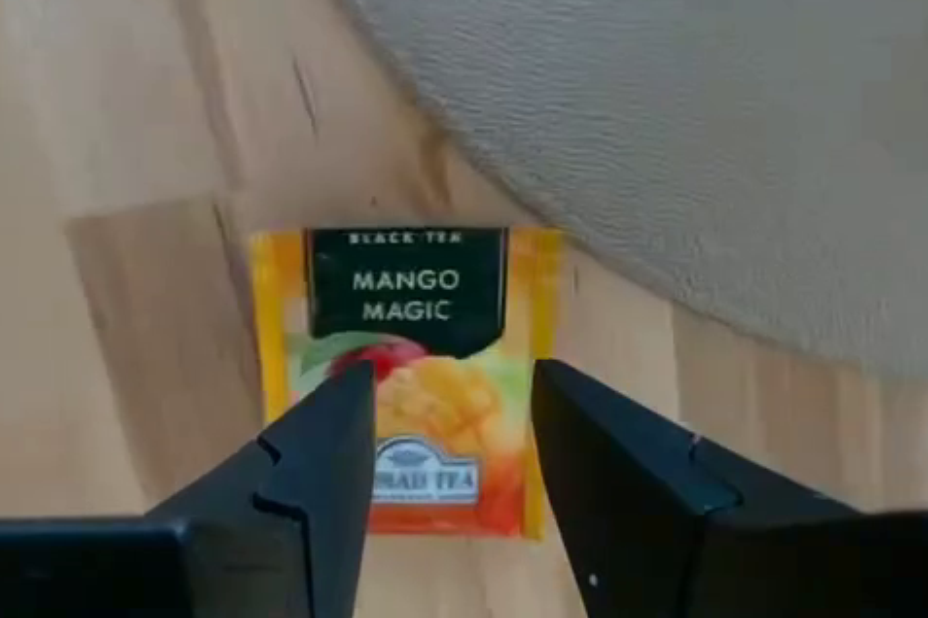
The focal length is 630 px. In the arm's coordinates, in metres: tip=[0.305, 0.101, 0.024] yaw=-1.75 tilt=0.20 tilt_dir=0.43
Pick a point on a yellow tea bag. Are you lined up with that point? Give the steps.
Yellow tea bag: pixel (411, 341)
Going straight down, the gripper lands at: (471, 340)
Offset right in the image: about -0.013 m
Offset up in the image: about 0.000 m
Image right, in the arm's axes = (cos(yaw), sin(yaw)) = (cos(-1.75), sin(-1.75)) = (-0.178, -0.984)
Image up, in the arm's axes = (-sin(yaw), cos(yaw)) = (0.984, -0.178)
Move = offset right * image right + offset up * image up = -0.013 * (-0.178, -0.984) + 0.000 * (0.984, -0.178) = (0.002, 0.013) m
New position = tip + move = (0.305, 0.101) + (0.002, 0.013) = (0.307, 0.114) m
Length of the move = sqrt(0.002^2 + 0.013^2) = 0.013 m
Lined up (within 0.02 m)? 0.013 < 0.02, so yes
